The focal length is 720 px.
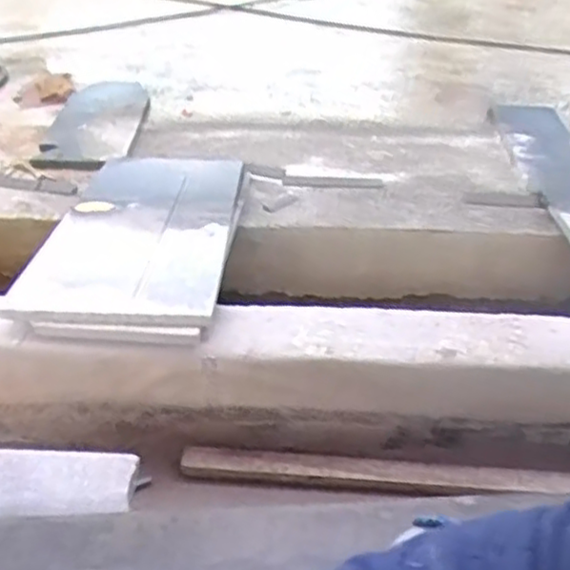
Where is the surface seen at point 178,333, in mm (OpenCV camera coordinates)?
(-145, 66, 979)

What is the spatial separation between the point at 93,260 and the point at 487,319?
1.914ft

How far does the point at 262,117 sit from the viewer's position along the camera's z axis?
66.80 inches

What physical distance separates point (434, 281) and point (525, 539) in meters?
1.071

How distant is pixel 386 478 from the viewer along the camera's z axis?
1.023m

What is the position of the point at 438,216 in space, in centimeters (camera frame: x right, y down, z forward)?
(29.2, -12.9, 136.2)

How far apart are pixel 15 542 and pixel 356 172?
3.350ft

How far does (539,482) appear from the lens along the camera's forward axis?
3.377ft

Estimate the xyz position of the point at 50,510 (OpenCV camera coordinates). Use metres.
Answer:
(-0.248, 0.239, 0.760)

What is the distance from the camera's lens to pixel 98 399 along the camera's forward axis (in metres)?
1.050

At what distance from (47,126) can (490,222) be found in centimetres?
96.2

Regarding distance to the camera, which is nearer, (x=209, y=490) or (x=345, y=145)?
(x=209, y=490)

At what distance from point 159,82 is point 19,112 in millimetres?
370

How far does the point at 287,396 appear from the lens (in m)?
1.029

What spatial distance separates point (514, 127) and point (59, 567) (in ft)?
4.382

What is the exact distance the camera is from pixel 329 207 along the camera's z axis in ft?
4.418

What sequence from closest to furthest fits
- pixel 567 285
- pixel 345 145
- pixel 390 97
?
pixel 567 285, pixel 345 145, pixel 390 97

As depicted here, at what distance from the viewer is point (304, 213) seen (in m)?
1.324

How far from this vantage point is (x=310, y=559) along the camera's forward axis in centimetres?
72.4

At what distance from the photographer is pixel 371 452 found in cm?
109.4

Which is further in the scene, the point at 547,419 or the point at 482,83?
the point at 482,83

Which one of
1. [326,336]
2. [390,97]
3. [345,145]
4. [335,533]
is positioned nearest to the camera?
[335,533]
